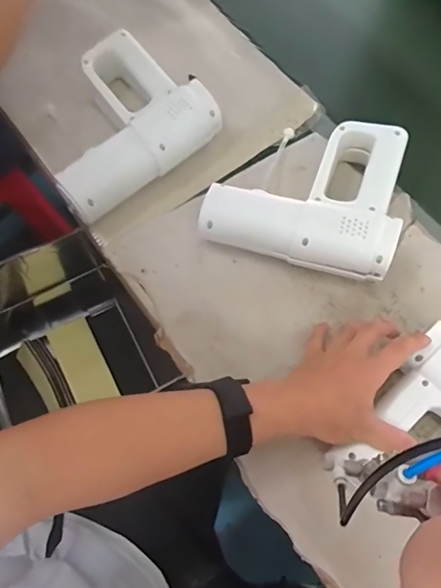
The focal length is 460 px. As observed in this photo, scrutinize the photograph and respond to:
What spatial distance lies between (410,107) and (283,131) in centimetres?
29.9

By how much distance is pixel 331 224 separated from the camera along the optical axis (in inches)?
18.83

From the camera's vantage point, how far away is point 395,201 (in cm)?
55.9

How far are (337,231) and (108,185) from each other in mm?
263

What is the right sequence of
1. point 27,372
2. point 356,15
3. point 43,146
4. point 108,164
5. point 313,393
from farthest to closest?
1. point 27,372
2. point 356,15
3. point 43,146
4. point 108,164
5. point 313,393

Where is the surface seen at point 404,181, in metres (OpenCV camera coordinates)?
(0.316, -0.193, 0.790)

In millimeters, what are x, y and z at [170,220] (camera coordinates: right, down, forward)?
(-60, -89, 560)

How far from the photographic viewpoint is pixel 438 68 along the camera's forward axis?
75.0 centimetres

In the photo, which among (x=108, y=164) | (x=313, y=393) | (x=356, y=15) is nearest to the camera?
(x=313, y=393)

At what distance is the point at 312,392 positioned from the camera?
16.55 inches

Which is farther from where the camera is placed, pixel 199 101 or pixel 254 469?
pixel 199 101

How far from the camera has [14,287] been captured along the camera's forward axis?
1.016 meters

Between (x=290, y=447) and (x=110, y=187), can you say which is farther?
(x=110, y=187)

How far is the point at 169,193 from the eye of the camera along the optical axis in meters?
0.570

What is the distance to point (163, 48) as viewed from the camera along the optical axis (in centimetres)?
65.3

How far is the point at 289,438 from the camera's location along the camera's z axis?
459mm

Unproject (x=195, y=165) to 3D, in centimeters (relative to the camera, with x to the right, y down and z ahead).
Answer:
(-3.2, -16.5, 58.8)

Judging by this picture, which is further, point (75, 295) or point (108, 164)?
point (75, 295)

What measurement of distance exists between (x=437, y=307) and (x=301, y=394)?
0.216 metres

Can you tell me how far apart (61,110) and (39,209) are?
44.4cm

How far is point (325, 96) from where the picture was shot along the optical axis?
2.538 feet

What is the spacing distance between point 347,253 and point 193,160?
0.237 meters

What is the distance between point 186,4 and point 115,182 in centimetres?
37.4
